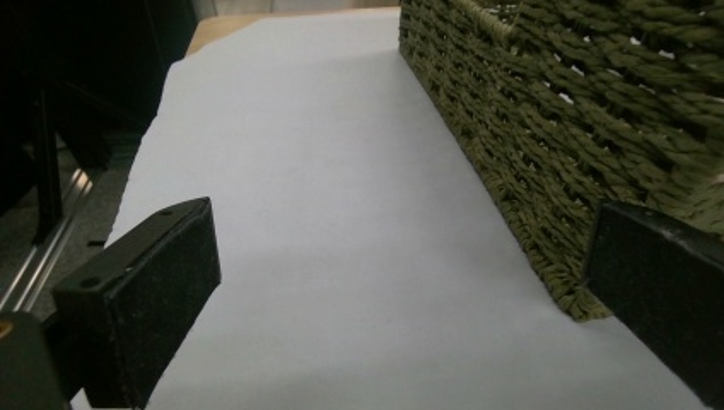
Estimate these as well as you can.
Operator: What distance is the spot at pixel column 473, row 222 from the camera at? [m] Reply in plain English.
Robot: The camera is separated from the spot at pixel column 473, row 222 by 0.183 m.
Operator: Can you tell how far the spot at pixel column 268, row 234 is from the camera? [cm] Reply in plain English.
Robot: The camera is separated from the spot at pixel column 268, row 234 by 18.0 cm.
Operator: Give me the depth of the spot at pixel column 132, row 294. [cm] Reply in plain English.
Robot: The camera sees the spot at pixel column 132, row 294 at a depth of 6.0 cm.
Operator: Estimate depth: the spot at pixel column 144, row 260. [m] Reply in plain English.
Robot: Measured from the camera, the spot at pixel column 144, row 260 is 0.064 m away.
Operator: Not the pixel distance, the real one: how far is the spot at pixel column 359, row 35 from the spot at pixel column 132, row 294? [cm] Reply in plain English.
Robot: The Euclidean distance from the spot at pixel column 359, row 35 to the spot at pixel column 132, row 294 measures 36.6 cm.
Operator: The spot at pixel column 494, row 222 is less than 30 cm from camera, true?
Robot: Yes.
